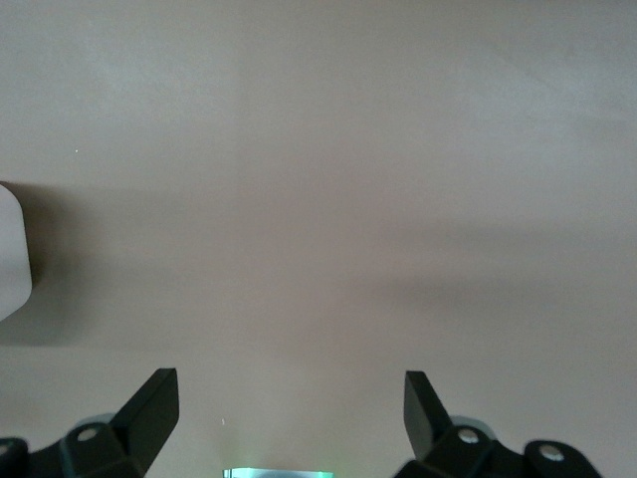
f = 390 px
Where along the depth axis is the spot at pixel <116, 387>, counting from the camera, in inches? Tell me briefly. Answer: Roughly 24.7 inches from the viewpoint.
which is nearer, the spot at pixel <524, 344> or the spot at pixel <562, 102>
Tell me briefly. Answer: The spot at pixel <562, 102>.
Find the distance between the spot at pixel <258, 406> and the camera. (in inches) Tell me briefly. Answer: Roughly 25.1 inches.
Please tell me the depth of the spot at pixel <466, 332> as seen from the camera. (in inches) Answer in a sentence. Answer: It's about 23.8 inches away.
